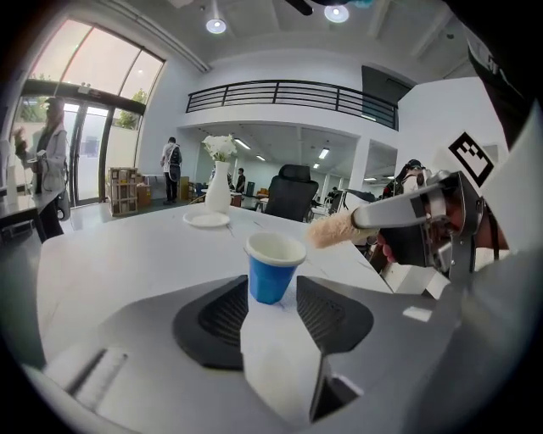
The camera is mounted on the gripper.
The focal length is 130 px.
In the depth comparison of the spot at (250, 158) and the spot at (310, 141), the closer one is the spot at (310, 141).
Along the camera's viewing axis, the spot at (325, 149) is 11.6 feet out.
From where the picture was taken, the spot at (351, 109) is about 7.2 feet away.
The distance from the camera to the spot at (321, 273) is 0.8 feet.
The distance between the camera and the spot at (255, 151) comes out to 17.1 feet.
The spot at (367, 225) has a depth from the camera of 0.4 feet.
The spot at (250, 158) and the spot at (351, 109) sit about 14.3 feet from each other.
Straight-line distance, the spot at (310, 141) to the spot at (325, 149): 1.9 feet.
